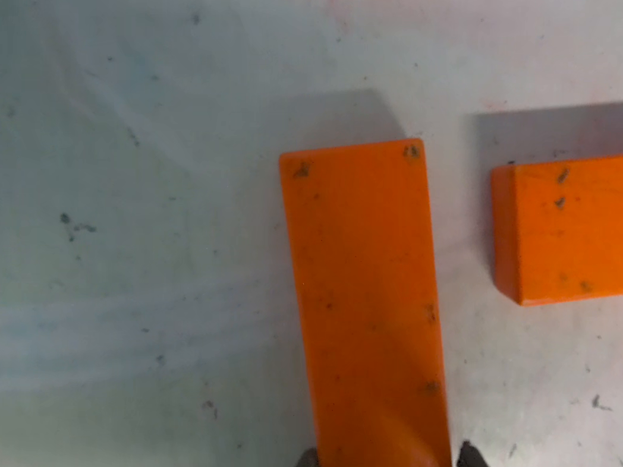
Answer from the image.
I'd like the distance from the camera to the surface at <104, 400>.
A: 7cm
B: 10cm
B
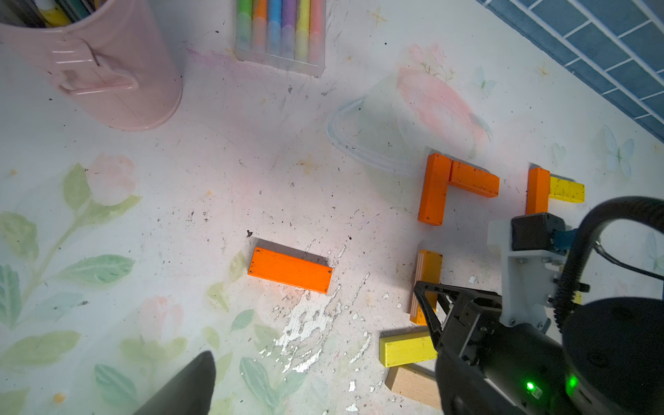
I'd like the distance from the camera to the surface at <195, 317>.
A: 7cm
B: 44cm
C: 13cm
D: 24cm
D
